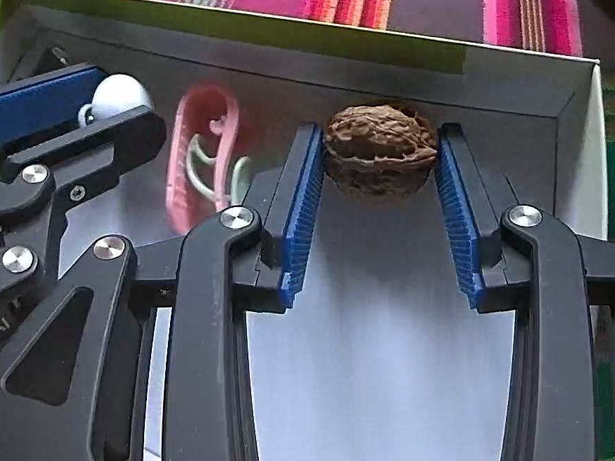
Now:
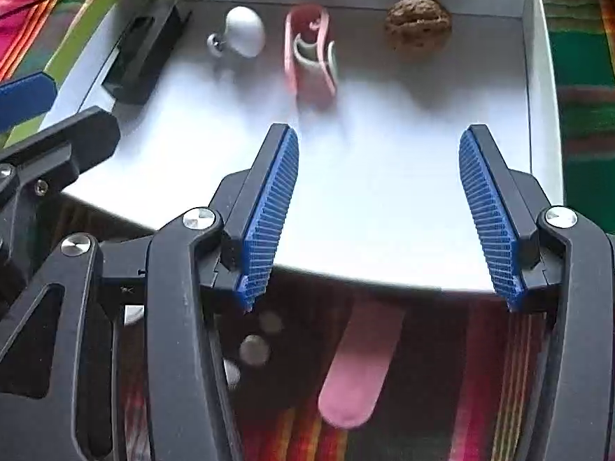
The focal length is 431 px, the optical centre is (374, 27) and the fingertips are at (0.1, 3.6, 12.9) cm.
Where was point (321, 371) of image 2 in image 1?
out of view
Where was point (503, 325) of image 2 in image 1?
out of view
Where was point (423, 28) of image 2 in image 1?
[385, 169]
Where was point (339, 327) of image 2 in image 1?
out of view
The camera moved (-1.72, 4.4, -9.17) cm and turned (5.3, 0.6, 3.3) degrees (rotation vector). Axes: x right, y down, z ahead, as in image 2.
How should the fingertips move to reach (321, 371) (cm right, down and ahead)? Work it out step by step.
Same point in image 1: out of view, so can't triangulate
Depth by eye ~ 11.8 cm
Right of the camera ~ -1.9 cm
Down from the camera ~ 12.4 cm
Offset = (right, down, depth) - fingertips = (-1.9, 12.4, 11.8) - (0.1, 3.6, 12.9) = (-2.0, 8.8, -1.1) cm
Between the fingers? no
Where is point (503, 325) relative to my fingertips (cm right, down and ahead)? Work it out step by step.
Same point in image 1: out of view, so can't triangulate
Depth by eye ~ 12.6 cm
Right of the camera ~ 4.8 cm
Down from the camera ~ 11.0 cm
Offset = (right, down, depth) - fingertips = (4.8, 11.0, 12.6) - (0.1, 3.6, 12.9) = (4.7, 7.4, -0.3) cm
Between the fingers? no
